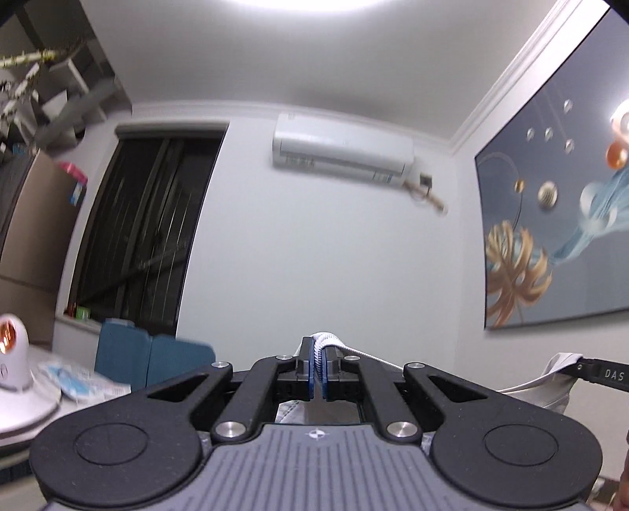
Find the distance between the air conditioner at [342, 153] and the camera.
A) 5.2 ft
B) 3.5 ft
C) 7.7 ft
A
The large painting at [550, 236] — depth?
A) 2.9 ft
B) 4.5 ft
A
ok so the spot at [107, 327] and the spot at [232, 165], which one is further away from the camera in this shot
A) the spot at [232, 165]
B) the spot at [107, 327]
A
What's the straight distance from the large painting at [550, 236] over to the spot at [476, 290]?
A) 5.2 ft
B) 3.2 ft
C) 8.5 ft
D) 1.9 ft
D
Is it the case that the spot at [476, 290] is closer to the camera than the spot at [187, 123]?
A) No
B) Yes
B
Give the depth of the spot at [310, 317] relative to the camera.
A) 5.0 ft
B) 7.4 ft
A
Which sits closer to the camera, the spot at [243, 304] or the spot at [199, 182], in this frame?
A) the spot at [243, 304]
B) the spot at [199, 182]
A
If you stretched a string from the air conditioner at [342, 153] straight to the spot at [243, 304], how long would it be?
A) 0.4 ft
B) 0.8 ft
C) 1.6 ft
D) 3.3 ft
D
